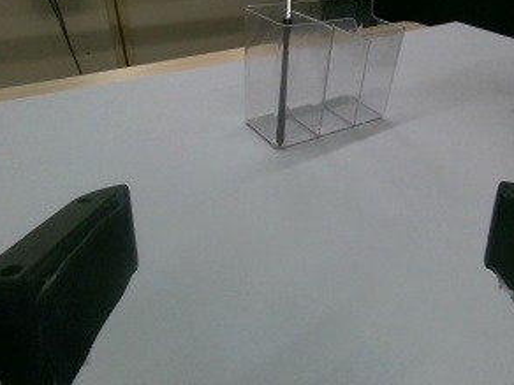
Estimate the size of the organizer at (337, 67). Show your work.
Physical size ≈ 13.1 cm
Edge pixels: (245, 72), (393, 72)
Size in the image = 393 − 245 = 148 px
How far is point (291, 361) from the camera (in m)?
0.17
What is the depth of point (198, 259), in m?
0.22
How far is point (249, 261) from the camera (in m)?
0.22
